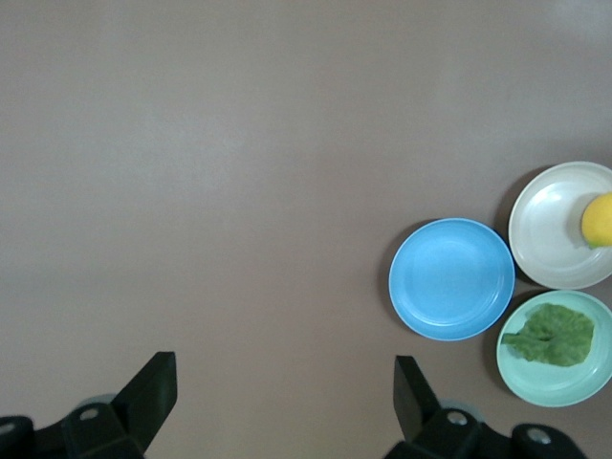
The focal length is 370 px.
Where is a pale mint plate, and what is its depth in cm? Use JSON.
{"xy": [542, 384], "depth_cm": 61.2}
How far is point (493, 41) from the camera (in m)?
0.552
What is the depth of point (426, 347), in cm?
61.7
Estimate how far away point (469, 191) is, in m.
0.582
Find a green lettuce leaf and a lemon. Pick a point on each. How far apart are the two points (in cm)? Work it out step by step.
Green lettuce leaf: pixel (556, 337), depth ≈ 58.7 cm
Lemon: pixel (598, 212), depth ≈ 54.1 cm
Gap in the image plane ≈ 19.9 cm
Depth gap = 58.7 − 54.1 = 4.6 cm
Total distance = √(gap in the image plane² + depth gap²) = √(19.9² + 4.6²) = 20.4 cm
